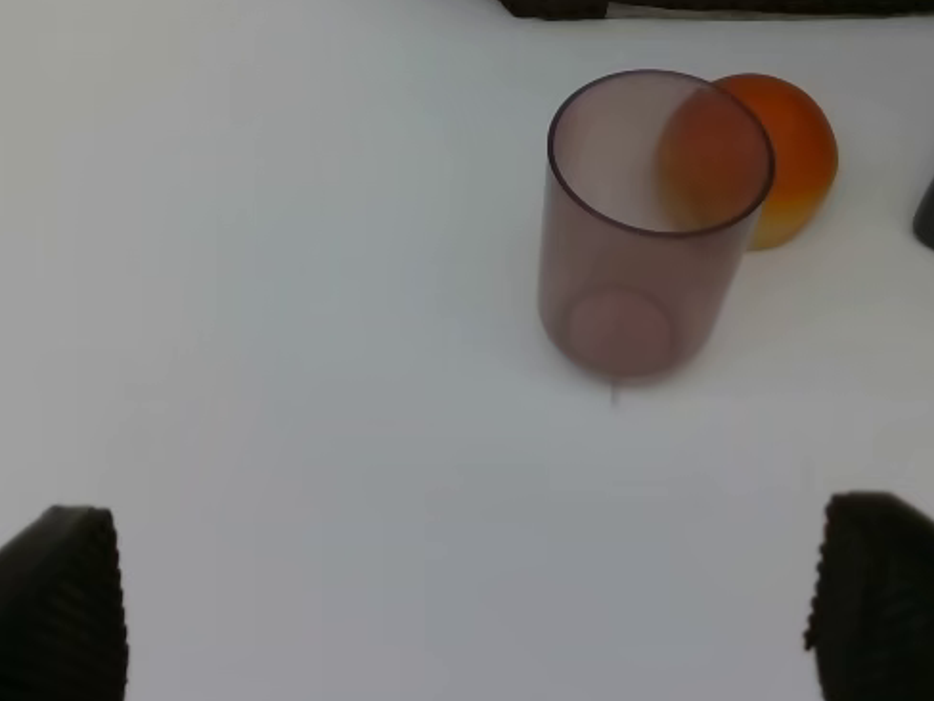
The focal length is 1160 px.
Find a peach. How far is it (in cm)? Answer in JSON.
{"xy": [791, 154], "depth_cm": 43.9}
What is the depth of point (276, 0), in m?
0.547
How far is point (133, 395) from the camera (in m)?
0.428
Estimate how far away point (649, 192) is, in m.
0.415
